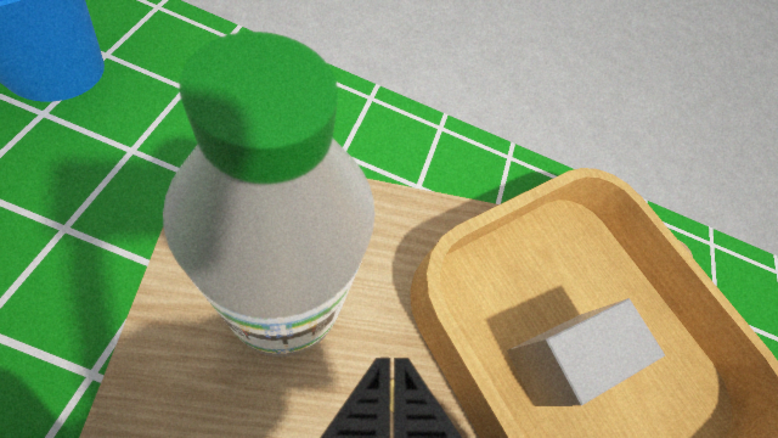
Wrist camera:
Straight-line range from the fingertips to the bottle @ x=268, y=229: 6 centimetres.
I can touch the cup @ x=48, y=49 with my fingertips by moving 19 centimetres to the left, 10 centimetres up and 14 centimetres forward.
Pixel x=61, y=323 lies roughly 19 centimetres from the fingertips.
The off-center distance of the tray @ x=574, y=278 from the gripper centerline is 13 centimetres to the right.
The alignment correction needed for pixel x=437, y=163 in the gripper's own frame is 3 centimetres to the right and 2 centimetres up.
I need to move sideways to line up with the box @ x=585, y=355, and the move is 10 centimetres to the right.
